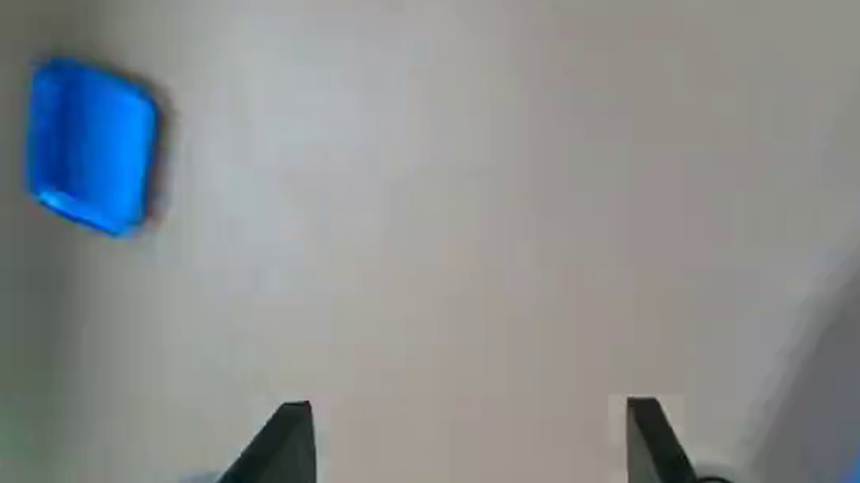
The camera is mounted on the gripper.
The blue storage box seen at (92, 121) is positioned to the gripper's left.
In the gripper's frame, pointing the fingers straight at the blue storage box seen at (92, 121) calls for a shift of 10.5 in left and 2.9 in up.
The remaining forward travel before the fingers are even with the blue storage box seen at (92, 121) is 10.0 in.
